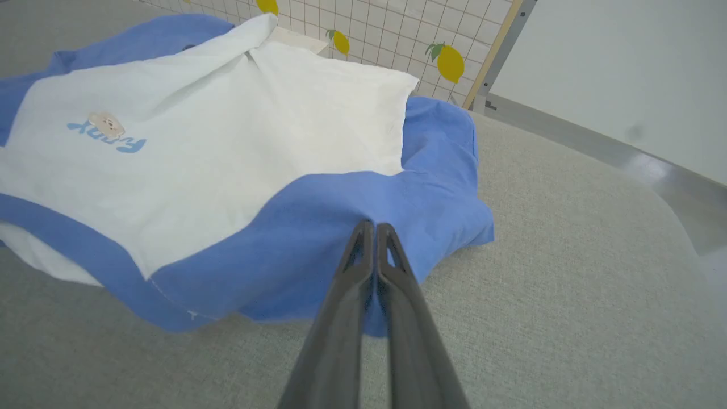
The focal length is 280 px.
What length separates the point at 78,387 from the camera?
0.487 ft

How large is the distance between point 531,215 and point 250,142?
27.3 centimetres

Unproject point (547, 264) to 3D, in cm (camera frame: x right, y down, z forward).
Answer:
(16.0, 5.3, 23.9)

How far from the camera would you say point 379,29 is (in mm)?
767

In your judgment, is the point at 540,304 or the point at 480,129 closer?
the point at 540,304

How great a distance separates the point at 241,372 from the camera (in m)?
0.163

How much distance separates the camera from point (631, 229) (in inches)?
11.69

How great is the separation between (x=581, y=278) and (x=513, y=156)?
0.146m

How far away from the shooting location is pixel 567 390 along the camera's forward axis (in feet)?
0.602

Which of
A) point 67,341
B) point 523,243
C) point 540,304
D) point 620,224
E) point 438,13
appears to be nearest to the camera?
point 67,341

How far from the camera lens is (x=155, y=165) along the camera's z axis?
8.67 inches

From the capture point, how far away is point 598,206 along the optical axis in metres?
0.304

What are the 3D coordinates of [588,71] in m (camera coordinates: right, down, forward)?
(0.672, -0.392, 0.801)

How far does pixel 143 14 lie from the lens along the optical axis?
0.394 m

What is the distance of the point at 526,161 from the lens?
1.049 ft

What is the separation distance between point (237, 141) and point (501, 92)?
0.957m

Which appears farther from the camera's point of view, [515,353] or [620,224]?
[620,224]

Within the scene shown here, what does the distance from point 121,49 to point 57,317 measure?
0.991 feet

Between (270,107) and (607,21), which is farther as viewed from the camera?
(607,21)

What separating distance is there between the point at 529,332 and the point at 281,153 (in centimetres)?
23.6

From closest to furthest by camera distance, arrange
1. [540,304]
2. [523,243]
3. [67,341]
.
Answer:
[67,341] → [540,304] → [523,243]

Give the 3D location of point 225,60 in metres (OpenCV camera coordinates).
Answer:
(-0.150, -0.158, 0.303)

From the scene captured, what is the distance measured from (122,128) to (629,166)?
1356 mm
